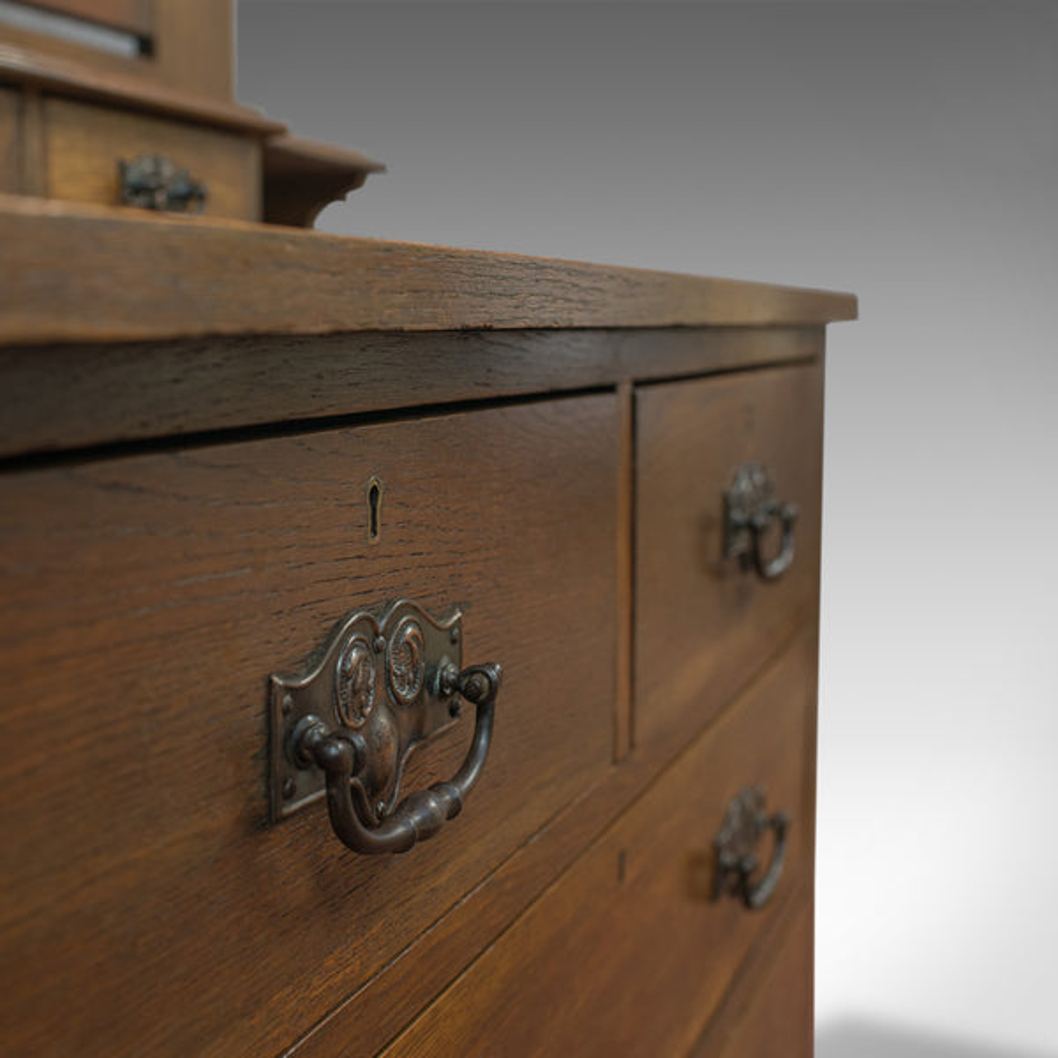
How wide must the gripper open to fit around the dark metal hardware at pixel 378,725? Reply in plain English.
About 9.0 centimeters, judging by the image.
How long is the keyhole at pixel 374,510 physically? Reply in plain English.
2.3 centimeters.
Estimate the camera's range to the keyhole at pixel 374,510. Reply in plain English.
Around 71.8 centimeters.
